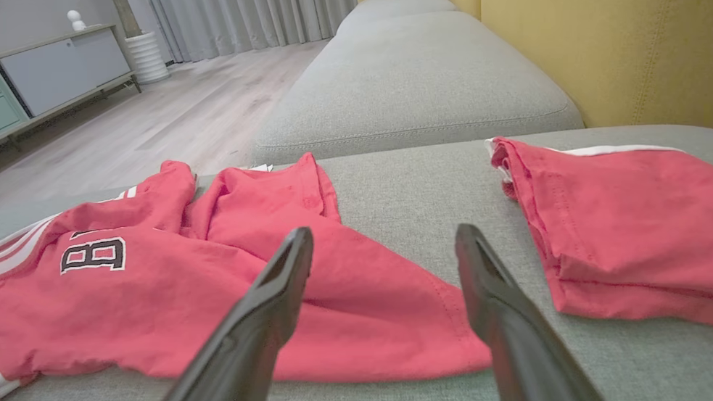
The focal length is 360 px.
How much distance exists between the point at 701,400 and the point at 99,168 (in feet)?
6.369

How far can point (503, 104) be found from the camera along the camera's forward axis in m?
0.542

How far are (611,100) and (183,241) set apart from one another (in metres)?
0.581

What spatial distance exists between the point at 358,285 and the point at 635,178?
0.192m

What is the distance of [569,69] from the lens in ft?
2.001

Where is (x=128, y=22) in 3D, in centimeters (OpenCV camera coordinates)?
(-179.2, -140.2, 289.8)

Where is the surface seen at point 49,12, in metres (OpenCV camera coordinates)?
(-2.051, -1.258, 2.450)

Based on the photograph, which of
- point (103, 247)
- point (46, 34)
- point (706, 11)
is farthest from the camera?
point (46, 34)

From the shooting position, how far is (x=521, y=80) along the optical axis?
0.590 m

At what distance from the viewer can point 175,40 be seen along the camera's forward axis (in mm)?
3587

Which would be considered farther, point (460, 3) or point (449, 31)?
point (460, 3)

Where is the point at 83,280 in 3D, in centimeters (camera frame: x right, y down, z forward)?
(-18.3, 5.4, 24.6)

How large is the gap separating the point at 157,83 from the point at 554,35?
3128 mm

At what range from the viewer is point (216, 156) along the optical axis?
1.477 m

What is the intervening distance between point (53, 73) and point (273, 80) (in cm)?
122.3

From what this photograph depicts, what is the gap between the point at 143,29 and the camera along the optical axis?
327.7cm

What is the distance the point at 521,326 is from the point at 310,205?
0.803ft

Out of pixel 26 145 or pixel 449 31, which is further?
pixel 26 145

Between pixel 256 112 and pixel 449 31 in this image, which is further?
pixel 256 112

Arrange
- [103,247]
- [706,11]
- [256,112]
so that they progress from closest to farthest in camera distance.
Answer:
1. [103,247]
2. [706,11]
3. [256,112]

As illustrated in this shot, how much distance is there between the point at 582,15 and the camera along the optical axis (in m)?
0.553

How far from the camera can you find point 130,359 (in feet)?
0.659

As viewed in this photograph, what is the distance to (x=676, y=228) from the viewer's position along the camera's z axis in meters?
0.173
